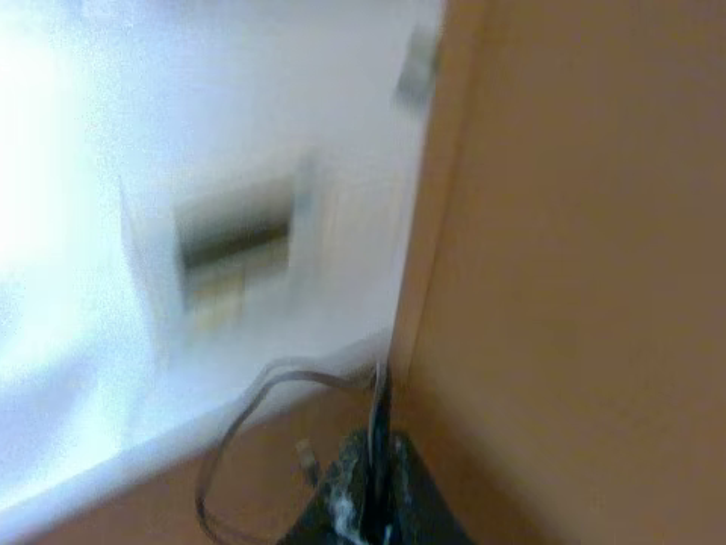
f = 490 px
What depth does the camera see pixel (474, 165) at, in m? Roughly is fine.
0.37 meters
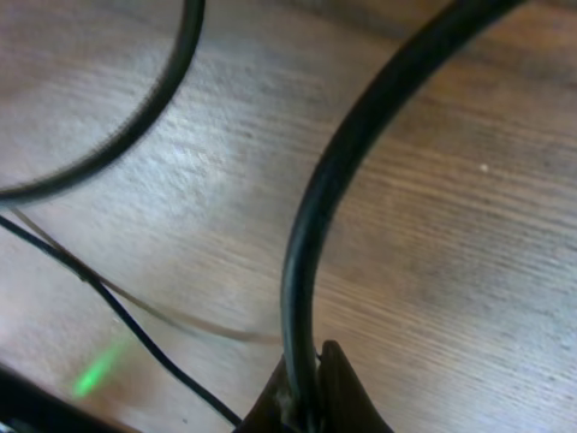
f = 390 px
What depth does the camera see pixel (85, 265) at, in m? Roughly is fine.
0.17 meters
